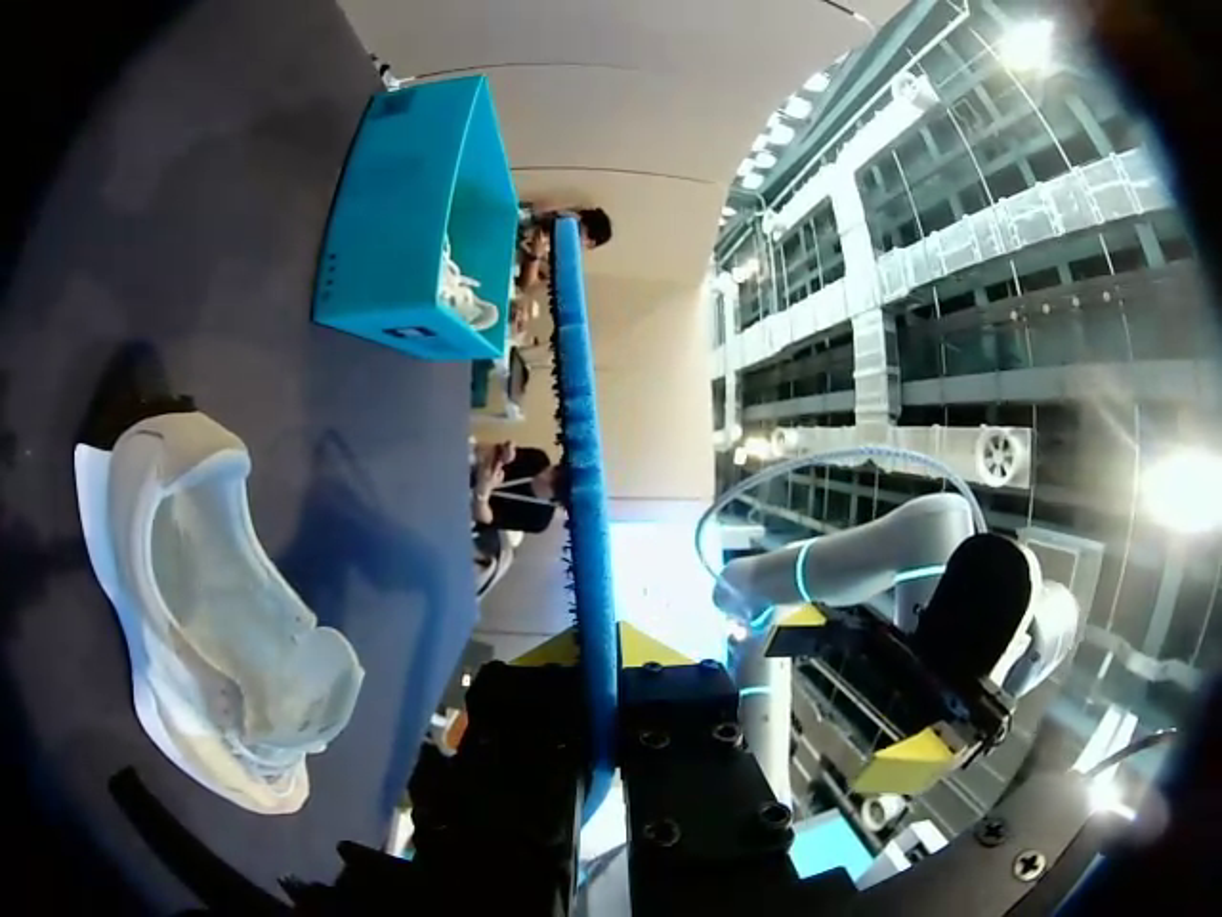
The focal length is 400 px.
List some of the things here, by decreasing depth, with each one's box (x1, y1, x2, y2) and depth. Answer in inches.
1. white shoe: [439, 241, 500, 332]; 18.6 in
2. blue box: [313, 76, 519, 361]; 10.9 in

